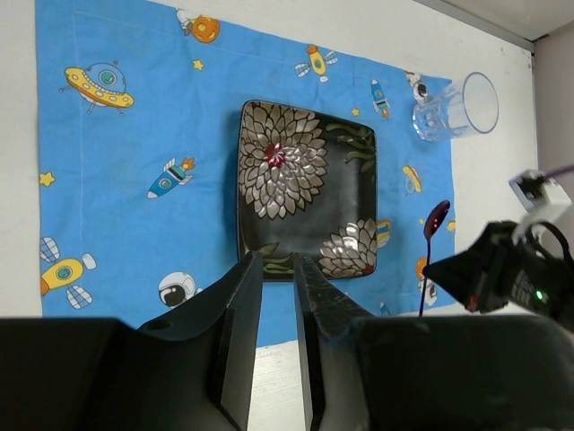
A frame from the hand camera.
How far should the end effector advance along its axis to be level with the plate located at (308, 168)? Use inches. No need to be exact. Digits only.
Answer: 9
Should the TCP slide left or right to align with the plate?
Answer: right
